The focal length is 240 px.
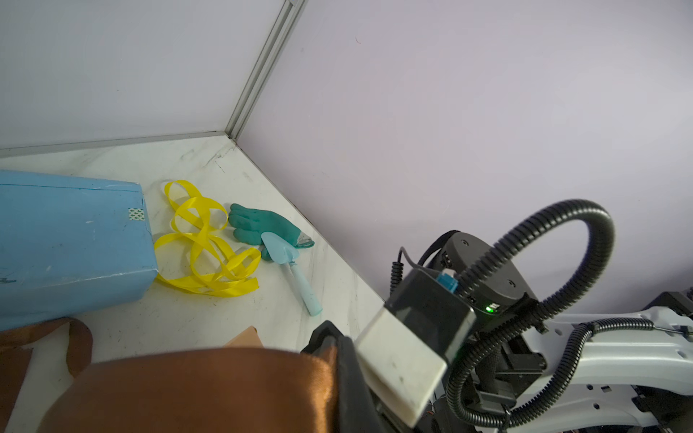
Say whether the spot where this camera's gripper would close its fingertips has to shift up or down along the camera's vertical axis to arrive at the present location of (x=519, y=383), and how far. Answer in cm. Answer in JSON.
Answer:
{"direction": "down", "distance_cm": 9.0}

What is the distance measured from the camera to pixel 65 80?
345mm

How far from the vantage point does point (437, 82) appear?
0.52 m

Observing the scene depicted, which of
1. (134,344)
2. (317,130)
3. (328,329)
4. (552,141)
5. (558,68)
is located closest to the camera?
(328,329)

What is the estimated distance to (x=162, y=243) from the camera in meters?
0.39

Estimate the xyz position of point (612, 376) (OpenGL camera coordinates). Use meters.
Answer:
(0.264, -0.148, -0.235)

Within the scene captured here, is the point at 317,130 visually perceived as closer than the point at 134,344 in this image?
No

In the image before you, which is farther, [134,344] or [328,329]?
[134,344]

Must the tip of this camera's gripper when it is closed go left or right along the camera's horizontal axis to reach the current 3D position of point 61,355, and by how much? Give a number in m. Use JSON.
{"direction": "left", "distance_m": 0.292}

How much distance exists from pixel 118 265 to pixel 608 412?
585mm

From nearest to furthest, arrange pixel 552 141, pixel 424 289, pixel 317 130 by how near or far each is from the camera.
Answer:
1. pixel 424 289
2. pixel 552 141
3. pixel 317 130

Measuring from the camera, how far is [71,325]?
268mm

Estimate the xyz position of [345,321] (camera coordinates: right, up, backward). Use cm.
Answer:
(1.0, -22.4, -53.9)

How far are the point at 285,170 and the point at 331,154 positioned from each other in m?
0.15

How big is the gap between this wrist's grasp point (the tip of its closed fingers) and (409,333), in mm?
28

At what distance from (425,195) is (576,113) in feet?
1.02

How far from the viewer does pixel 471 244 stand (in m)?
0.20

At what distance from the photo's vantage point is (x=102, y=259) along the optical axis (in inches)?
10.18

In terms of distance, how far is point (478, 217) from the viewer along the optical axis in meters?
0.59

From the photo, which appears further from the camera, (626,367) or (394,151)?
(394,151)

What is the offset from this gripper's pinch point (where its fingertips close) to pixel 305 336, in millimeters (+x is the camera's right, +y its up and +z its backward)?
(-67, -164, -356)

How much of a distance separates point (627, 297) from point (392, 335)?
30.65 inches

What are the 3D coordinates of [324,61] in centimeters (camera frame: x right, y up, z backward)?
(-4.0, 34.3, -58.6)

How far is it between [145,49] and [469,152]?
0.64m

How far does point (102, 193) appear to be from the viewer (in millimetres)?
298

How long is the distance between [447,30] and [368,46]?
162 millimetres

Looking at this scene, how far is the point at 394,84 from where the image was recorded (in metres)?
0.55
